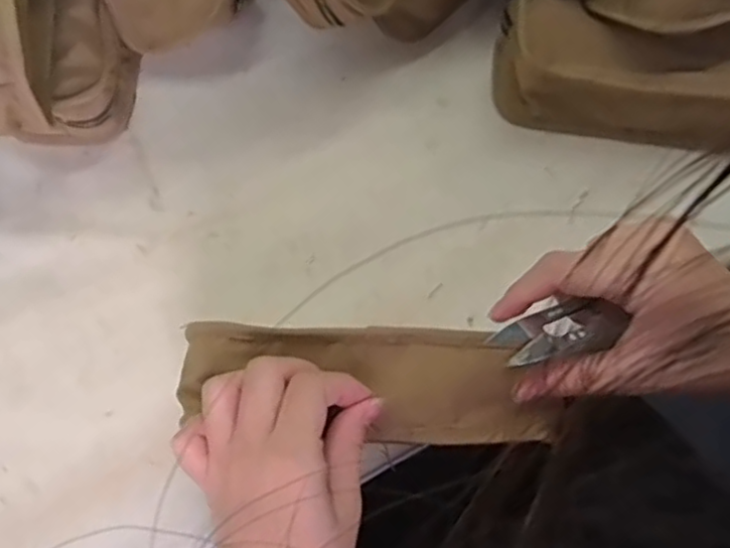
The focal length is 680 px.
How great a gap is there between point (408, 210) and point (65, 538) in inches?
11.44

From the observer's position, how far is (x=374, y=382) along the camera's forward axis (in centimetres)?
33.5

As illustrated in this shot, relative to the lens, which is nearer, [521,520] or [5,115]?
[5,115]

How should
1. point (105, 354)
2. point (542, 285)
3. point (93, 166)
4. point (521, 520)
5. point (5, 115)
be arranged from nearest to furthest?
point (542, 285) < point (5, 115) < point (105, 354) < point (93, 166) < point (521, 520)

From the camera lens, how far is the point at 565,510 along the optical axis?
1.914ft

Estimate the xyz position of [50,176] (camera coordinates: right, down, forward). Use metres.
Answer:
(-0.214, -0.066, 0.440)

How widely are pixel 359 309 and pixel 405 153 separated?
4.58 inches

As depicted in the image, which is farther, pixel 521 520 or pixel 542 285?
pixel 521 520

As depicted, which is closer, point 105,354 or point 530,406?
point 530,406

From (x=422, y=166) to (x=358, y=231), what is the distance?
0.06m

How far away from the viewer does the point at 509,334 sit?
345 millimetres

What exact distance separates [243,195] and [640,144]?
0.875 feet

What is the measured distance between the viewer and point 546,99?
0.46 m

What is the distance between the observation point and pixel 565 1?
1.550 ft

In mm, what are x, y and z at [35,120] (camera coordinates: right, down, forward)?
(-190, -89, 373)

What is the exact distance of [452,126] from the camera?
475mm

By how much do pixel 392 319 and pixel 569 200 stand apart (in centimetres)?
14.3

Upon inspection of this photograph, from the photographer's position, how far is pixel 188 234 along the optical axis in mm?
438

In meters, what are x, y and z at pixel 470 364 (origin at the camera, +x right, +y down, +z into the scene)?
(0.050, 0.044, 0.340)

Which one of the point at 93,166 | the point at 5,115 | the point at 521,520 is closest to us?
the point at 5,115

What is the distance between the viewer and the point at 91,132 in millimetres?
439

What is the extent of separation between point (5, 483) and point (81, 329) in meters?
0.10

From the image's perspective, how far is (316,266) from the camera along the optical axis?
1.426ft
